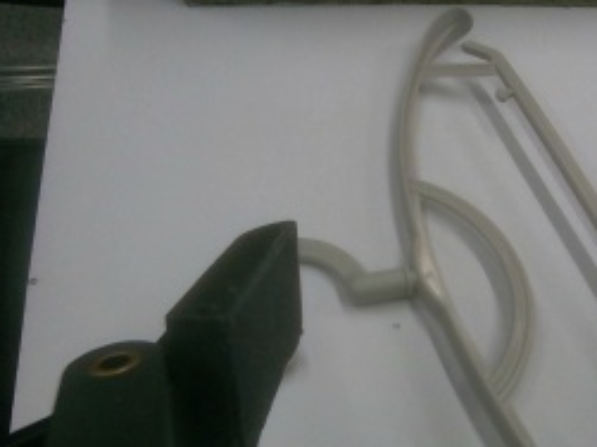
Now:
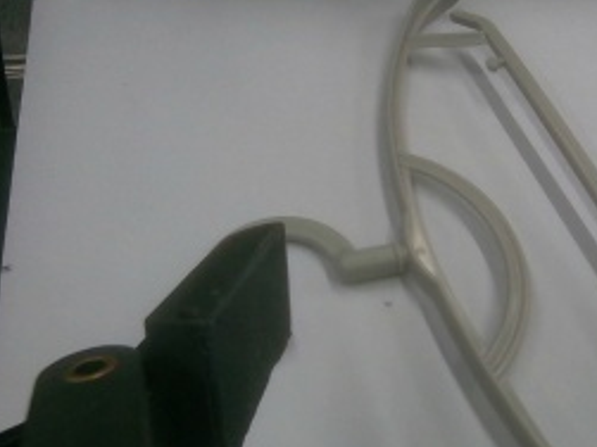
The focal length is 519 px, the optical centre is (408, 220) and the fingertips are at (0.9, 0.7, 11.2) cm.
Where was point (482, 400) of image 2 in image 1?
[486, 422]
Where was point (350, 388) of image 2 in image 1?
[358, 407]
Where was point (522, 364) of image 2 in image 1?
[525, 389]
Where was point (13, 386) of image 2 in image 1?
[36, 394]
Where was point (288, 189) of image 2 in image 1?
[302, 209]
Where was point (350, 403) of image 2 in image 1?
[358, 421]
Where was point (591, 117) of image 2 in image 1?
[595, 148]
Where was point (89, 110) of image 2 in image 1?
[113, 129]
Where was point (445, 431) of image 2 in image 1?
out of view
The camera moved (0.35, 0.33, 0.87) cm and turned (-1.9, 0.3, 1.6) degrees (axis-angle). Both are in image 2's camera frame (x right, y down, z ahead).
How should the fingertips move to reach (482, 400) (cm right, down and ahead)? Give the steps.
In image 1: (486, 422)
Lens distortion: small
Without the rotation = (486, 422) rotated by (1.9, -0.3, -1.6) degrees = (488, 400)
Disparity in x = 488 − 482 = 6 px, too small to triangulate
Depth by eye ≈ 19.4 cm
Right of the camera = (x − centre x) × depth / focal length = (482 − 408) × 19.4 / 519 = 2.8 cm
Down from the camera = (y − centre y) × depth / focal length = (400 − 220) × 19.4 / 519 = 6.7 cm
Offset = (right, down, depth) − fingertips = (2.8, 6.7, 19.4) − (0.9, 0.7, 11.2) = (1.9, 6.0, 8.2) cm
Would the fingertips close on that exact spot? no
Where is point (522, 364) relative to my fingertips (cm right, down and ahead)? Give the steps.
In image 1: (525, 389)
Lens distortion: small
Without the rotation = (525, 389) rotated by (1.9, -0.3, -1.6) degrees = (525, 367)
Disparity in x = 525 − 522 = 3 px, too small to triangulate
Depth by eye ≈ 20.6 cm
Right of the camera = (x − centre x) × depth / focal length = (522 − 408) × 20.6 / 519 = 4.5 cm
Down from the camera = (y − centre y) × depth / focal length = (364 − 220) × 20.6 / 519 = 5.7 cm
Offset = (right, down, depth) − fingertips = (4.5, 5.7, 20.6) − (0.9, 0.7, 11.2) = (3.6, 5.0, 9.4) cm
Would the fingertips close on that exact spot? no
